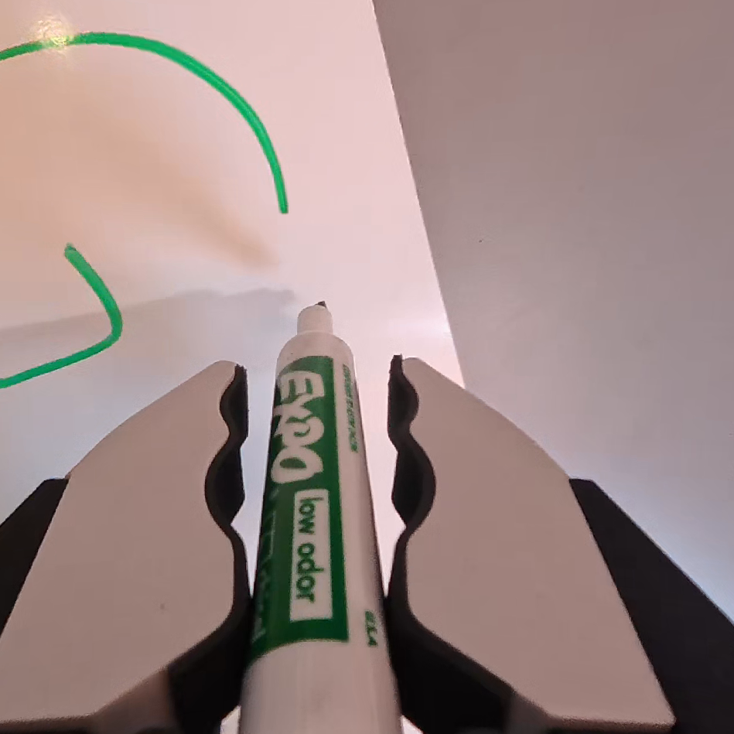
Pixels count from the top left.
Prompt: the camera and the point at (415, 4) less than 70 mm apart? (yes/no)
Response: No.

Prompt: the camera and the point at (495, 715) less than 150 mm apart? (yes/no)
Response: Yes.

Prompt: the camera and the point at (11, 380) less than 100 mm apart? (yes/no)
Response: No.

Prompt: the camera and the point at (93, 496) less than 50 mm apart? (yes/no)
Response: No.

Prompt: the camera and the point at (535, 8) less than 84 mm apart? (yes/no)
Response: No.

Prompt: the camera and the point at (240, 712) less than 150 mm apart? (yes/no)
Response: Yes.

